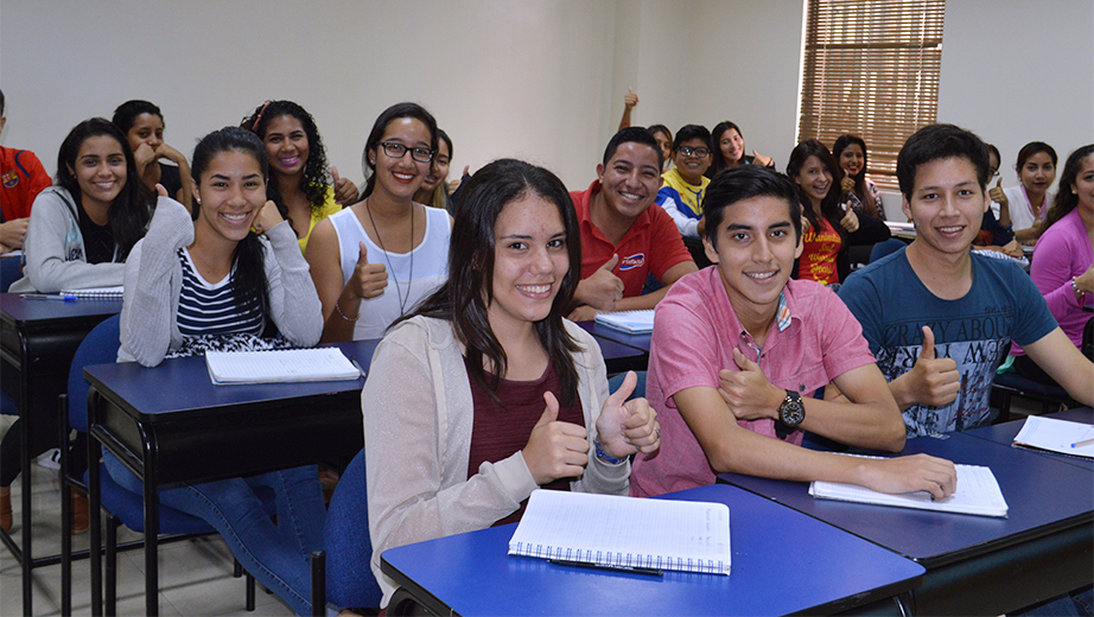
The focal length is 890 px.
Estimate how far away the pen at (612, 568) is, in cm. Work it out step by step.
Opposite edges: (547, 561), (663, 573)
Actual size across the line of sight ≈ 14.6 cm
Apparent size = √((663 - 547)² + (573 - 561)²) = 117 px
Depth = focal length · actual size / apparent size = 890 · 14.6 / 117 = 111.1 cm
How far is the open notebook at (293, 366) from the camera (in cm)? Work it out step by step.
Opposite edges: (207, 369), (355, 363)
Actual size across the line of sight ≈ 34.6 cm
Apparent size = √((355 - 207)² + (369 - 363)²) = 148 px
Depth = focal length · actual size / apparent size = 890 · 34.6 / 148 = 208.1 cm
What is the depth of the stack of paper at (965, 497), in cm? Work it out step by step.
Opposite edges: (810, 483), (1007, 504)
Actual size across the line of sight ≈ 31.3 cm
Apparent size = √((1007 - 810)² + (504 - 483)²) = 198 px
Depth = focal length · actual size / apparent size = 890 · 31.3 / 198 = 140.7 cm
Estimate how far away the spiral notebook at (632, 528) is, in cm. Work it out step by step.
Opposite edges: (517, 525), (730, 542)
Actual size across the line of sight ≈ 28.4 cm
Apparent size = √((730 - 517)² + (542 - 525)²) = 214 px
Depth = focal length · actual size / apparent size = 890 · 28.4 / 214 = 118.1 cm
